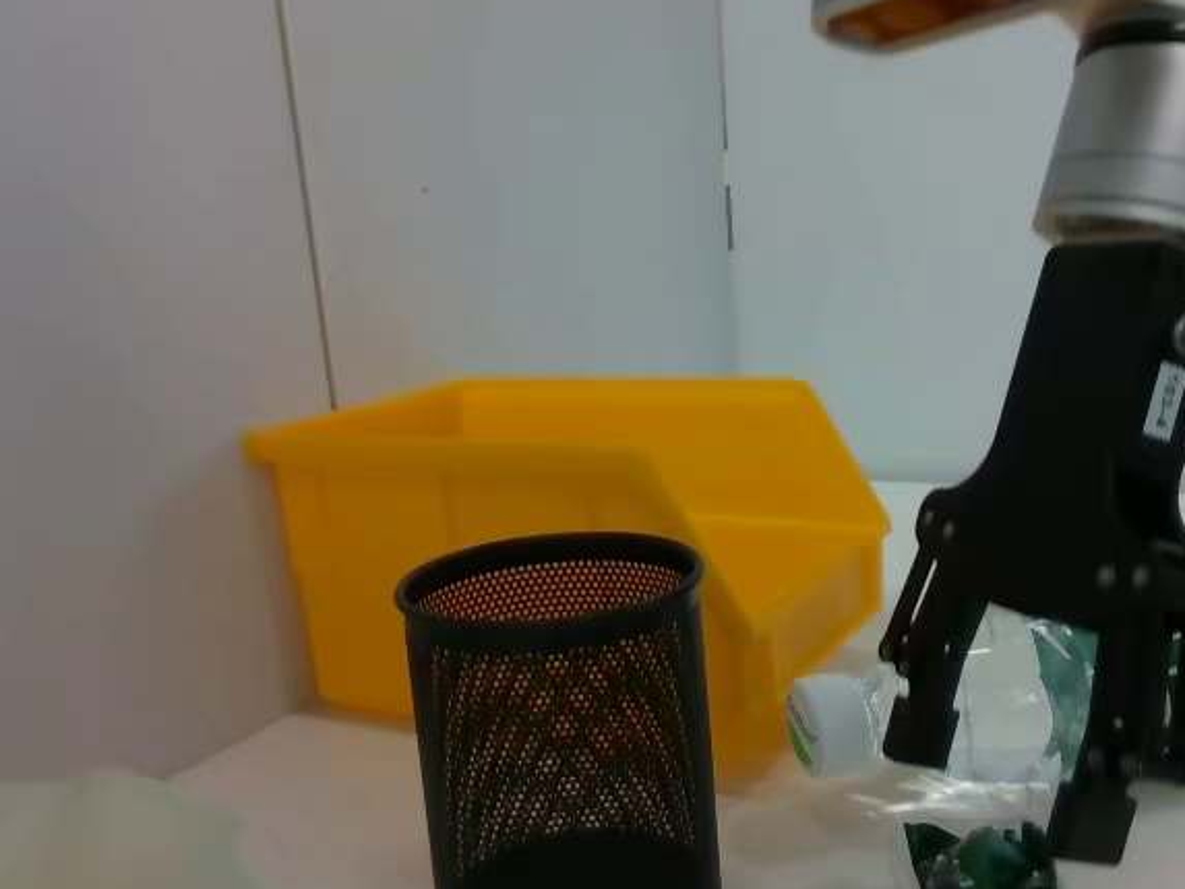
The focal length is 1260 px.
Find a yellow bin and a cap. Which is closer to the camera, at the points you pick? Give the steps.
Yellow bin: pixel (733, 468), depth ≈ 52.2 cm
Cap: pixel (830, 718), depth ≈ 37.9 cm
Comparison: 37.9 < 52.2
Closer: cap
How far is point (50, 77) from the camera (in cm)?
41.6
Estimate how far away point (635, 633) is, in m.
0.30
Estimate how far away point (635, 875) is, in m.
0.32
